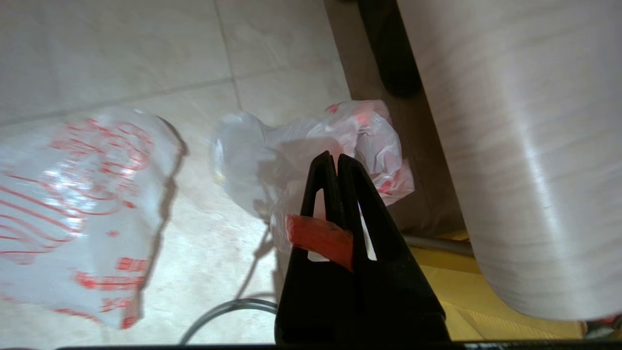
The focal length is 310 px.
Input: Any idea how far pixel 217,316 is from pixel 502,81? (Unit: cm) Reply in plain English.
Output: The direct distance between pixel 217,316 and pixel 502,81 works out to 52.7 cm.
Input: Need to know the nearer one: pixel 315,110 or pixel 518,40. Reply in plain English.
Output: Of pixel 315,110 and pixel 518,40, nearest the camera position is pixel 518,40.
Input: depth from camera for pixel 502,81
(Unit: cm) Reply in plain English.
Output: The range from the camera to pixel 502,81 is 19.8 cm.
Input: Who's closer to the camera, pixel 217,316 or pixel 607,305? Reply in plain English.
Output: From the camera's viewpoint, the closer of pixel 217,316 and pixel 607,305 is pixel 607,305.
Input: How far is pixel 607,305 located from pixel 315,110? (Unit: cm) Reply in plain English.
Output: The direct distance between pixel 607,305 and pixel 315,110 works out to 48.5 cm.
